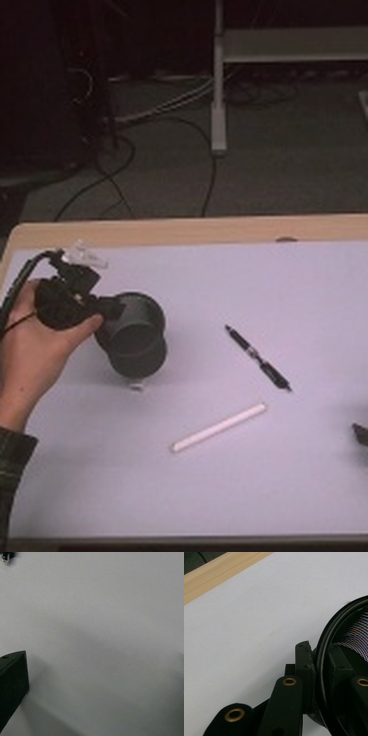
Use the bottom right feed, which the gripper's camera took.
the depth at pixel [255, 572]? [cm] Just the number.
33.3
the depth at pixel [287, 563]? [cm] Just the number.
33.3
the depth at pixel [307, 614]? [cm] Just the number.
27.7
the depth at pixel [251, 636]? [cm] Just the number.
27.6
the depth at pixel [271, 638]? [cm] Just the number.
26.9
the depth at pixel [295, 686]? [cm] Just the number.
7.0
